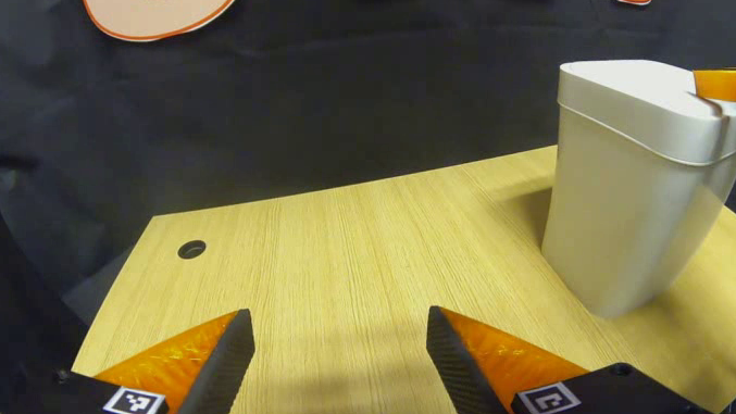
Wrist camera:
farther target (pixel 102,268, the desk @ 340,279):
Pixel 102,268
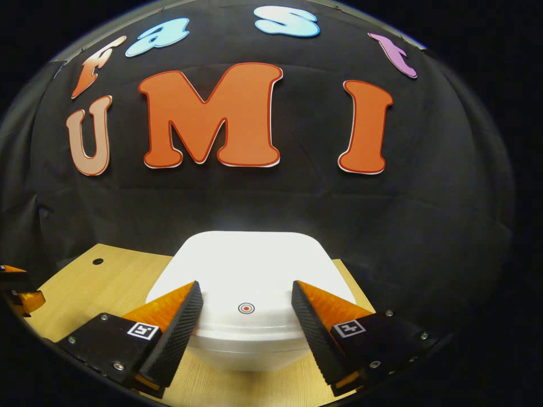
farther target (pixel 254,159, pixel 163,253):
Pixel 163,253
